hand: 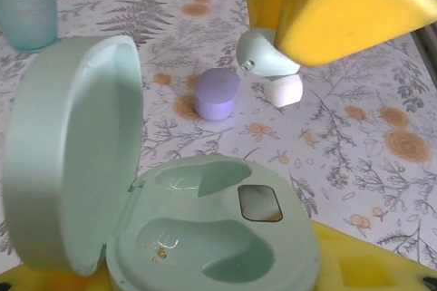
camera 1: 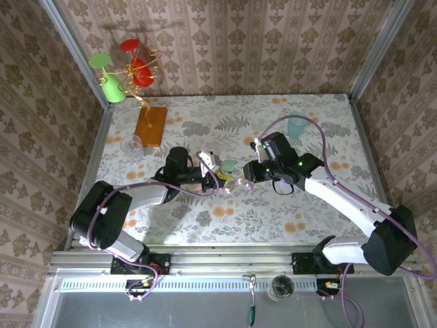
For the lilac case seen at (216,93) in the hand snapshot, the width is 39 millimetres.
